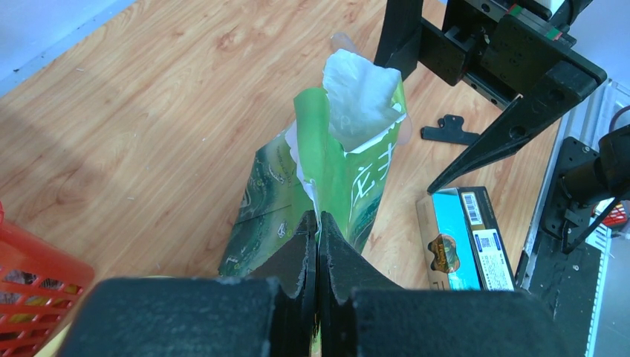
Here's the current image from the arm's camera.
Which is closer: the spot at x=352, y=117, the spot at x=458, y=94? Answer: The spot at x=352, y=117 is nearer.
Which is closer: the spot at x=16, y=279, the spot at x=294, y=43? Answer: The spot at x=16, y=279 is nearer.
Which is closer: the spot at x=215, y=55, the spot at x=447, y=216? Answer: The spot at x=447, y=216 is nearer.
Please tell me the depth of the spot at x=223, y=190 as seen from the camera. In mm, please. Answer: Somewhere near 418 millimeters.
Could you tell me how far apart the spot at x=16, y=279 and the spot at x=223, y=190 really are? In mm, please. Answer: Looks like 221 millimeters.
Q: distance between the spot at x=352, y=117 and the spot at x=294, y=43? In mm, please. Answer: roughly 358 millimeters
